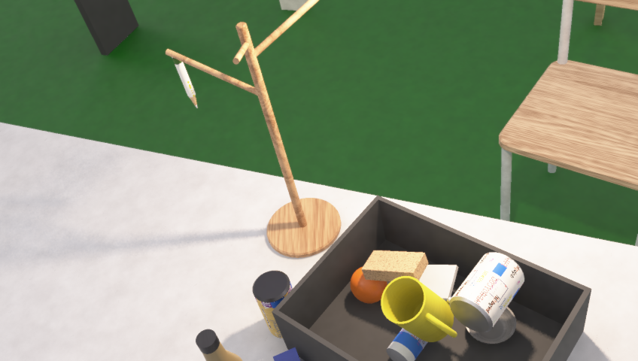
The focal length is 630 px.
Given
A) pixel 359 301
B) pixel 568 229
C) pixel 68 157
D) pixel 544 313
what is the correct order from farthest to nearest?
pixel 568 229, pixel 68 157, pixel 359 301, pixel 544 313

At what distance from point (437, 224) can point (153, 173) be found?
0.75 metres

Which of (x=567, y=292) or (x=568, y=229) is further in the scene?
(x=568, y=229)

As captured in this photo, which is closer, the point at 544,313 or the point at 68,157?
the point at 544,313

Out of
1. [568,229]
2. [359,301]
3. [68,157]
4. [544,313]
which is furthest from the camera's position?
[568,229]

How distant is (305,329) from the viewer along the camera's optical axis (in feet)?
3.28

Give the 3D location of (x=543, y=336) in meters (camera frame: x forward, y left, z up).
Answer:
(1.043, -0.371, -0.258)

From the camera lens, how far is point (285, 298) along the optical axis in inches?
41.34

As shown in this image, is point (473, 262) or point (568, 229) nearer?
point (473, 262)

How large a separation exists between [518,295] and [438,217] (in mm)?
247

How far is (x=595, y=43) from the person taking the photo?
8.779 ft

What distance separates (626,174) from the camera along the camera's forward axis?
1549 millimetres

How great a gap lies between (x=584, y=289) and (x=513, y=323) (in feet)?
0.46

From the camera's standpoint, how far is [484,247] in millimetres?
1052

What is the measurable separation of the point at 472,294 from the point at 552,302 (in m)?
0.17

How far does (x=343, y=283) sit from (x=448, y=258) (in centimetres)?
19.8

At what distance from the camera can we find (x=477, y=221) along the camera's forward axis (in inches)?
48.94

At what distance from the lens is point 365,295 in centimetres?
111.3

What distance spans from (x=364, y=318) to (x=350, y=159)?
1.36m

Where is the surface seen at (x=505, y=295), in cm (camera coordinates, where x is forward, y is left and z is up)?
(95.8, -28.2, -17.5)

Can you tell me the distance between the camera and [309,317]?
112.4 cm

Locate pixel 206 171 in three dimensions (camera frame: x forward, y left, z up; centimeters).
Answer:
(150.2, 26.7, 2.2)

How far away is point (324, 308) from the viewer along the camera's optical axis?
115.6 centimetres
